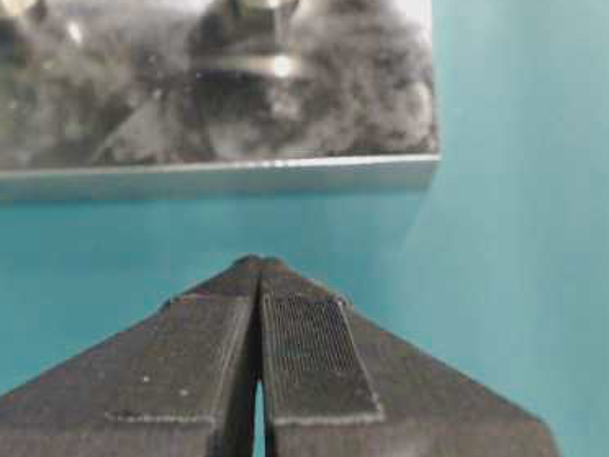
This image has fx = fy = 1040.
Prompt: How far back from the lens is the spot at (357, 125)? (Unit: centimeters) Round it. Answer in JSON.
Response: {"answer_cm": 28}

Prompt: How much further away from here is the spot at (518, 69) than the spot at (342, 352)? (Unit: centimeters) Round it. Answer in JSON.
Response: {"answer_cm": 19}

Prompt: For the log: distance between the spot at (572, 272) and the spot at (357, 125)? (Unit: centimeters) Round it. Answer in JSON.
Response: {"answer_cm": 7}

Prompt: How far does the spot at (182, 20) lie from the point of view of this shot? (Unit: centimeters) Round it. Answer in JSON.
Response: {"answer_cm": 29}

Prompt: which is nearer, the spot at (316, 380) or the spot at (342, 208)
Answer in JSON.
Response: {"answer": "spot at (316, 380)"}

Prompt: Distance of the spot at (572, 272) from the lens? (Unit: centimeters) Round it. Answer in JSON.
Response: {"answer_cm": 29}

